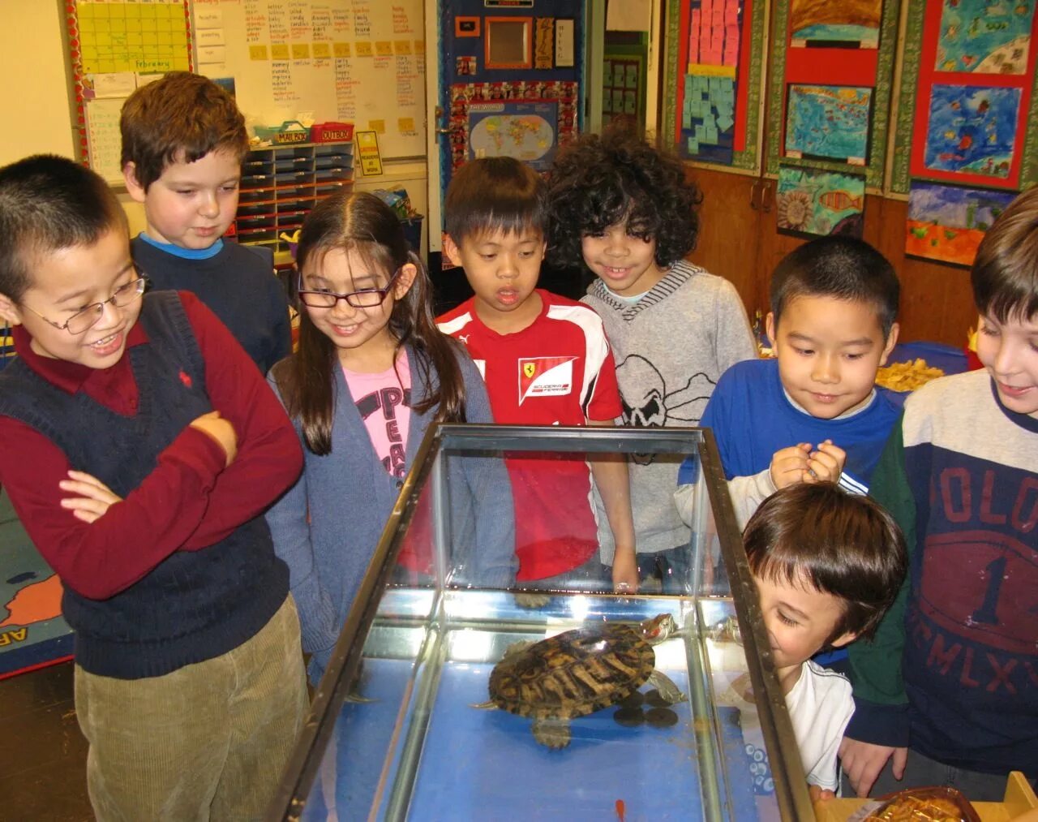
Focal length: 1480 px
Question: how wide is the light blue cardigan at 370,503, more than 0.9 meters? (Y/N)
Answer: N

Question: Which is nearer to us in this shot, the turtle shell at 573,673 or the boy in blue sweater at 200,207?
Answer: The turtle shell

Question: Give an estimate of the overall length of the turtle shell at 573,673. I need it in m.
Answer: Around 0.19 meters

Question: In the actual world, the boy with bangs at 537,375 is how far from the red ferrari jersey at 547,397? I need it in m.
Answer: Around 0.03 meters

